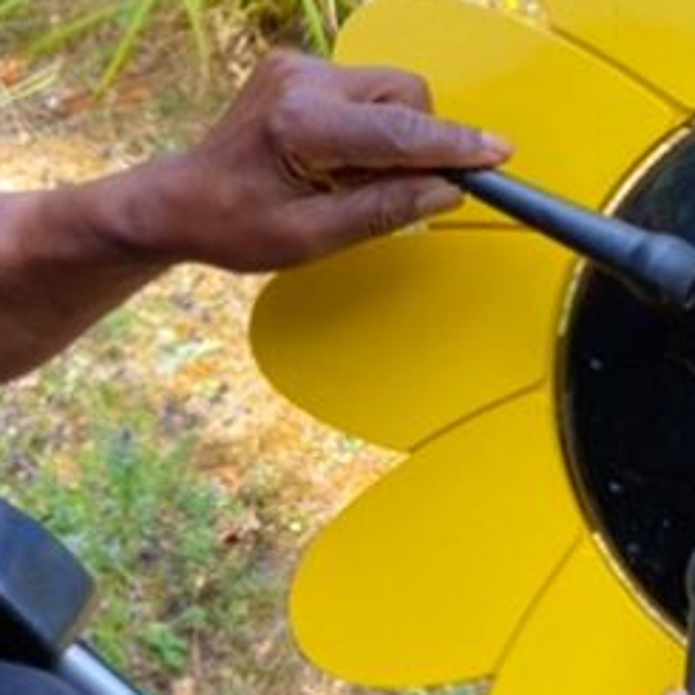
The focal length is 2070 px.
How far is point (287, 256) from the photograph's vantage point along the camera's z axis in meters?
1.08

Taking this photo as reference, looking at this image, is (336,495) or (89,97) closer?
(336,495)

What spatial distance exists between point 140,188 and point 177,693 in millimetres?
911

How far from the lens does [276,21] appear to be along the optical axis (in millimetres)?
2576

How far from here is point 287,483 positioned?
216 centimetres

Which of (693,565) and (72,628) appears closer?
(693,565)

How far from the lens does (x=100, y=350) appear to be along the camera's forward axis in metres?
2.31

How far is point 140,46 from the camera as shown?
2677mm

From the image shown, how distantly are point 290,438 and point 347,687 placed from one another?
0.34 m

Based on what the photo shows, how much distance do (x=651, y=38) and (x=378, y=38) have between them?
0.46ft

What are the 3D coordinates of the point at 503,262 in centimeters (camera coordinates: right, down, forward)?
(8, -4, 104)

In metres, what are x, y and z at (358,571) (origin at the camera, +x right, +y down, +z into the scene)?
(0.01, 0.11, 1.06)

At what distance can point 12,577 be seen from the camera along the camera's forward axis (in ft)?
3.74

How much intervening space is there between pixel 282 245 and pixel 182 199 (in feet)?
0.26

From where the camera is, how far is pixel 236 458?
7.19ft

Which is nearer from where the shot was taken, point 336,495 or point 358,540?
point 358,540

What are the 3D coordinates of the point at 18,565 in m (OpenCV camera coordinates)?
(-0.18, 0.12, 1.14)

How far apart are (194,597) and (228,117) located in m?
1.03

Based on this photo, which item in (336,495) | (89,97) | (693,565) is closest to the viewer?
(693,565)

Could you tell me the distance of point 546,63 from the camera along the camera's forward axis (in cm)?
102

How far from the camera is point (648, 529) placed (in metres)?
0.99

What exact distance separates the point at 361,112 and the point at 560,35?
4.1 inches

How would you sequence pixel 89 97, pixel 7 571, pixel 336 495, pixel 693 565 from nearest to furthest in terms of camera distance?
pixel 693 565 < pixel 7 571 < pixel 336 495 < pixel 89 97
